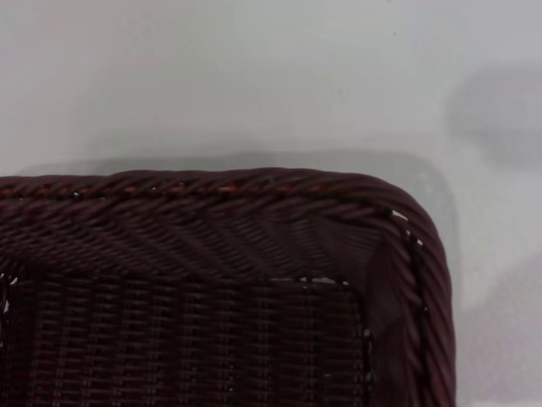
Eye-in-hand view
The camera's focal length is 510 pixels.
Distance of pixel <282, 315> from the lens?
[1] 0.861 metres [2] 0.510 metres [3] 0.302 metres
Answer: 3
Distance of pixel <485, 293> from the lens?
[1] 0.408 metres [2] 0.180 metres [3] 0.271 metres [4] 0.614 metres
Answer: 3
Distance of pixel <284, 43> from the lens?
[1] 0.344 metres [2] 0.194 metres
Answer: 1
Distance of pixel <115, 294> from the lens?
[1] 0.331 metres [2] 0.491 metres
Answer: 1
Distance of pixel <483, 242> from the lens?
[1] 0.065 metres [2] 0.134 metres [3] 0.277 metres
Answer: 3
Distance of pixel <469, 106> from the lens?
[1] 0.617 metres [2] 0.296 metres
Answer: 2
